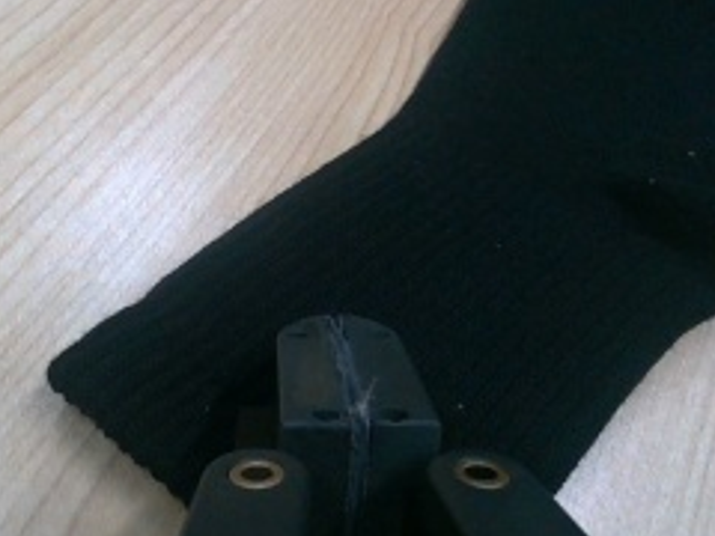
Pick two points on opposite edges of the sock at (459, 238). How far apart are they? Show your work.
Actual size ~ 7.1 cm
Edge pixels: (372, 138), (611, 412)
Apparent size = sqrt((611 - 372)**2 + (412 - 138)**2) = 364 px
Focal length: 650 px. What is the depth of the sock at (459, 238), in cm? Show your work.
Distance = focal length * actual size / apparent size = 650 * 7.1 / 364 = 12.7 cm
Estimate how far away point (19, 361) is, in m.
0.11
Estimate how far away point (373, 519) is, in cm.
7.9
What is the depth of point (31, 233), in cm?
12.3
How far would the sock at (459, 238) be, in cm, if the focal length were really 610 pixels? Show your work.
Distance = focal length * actual size / apparent size = 610 * 7.1 / 364 = 11.9 cm
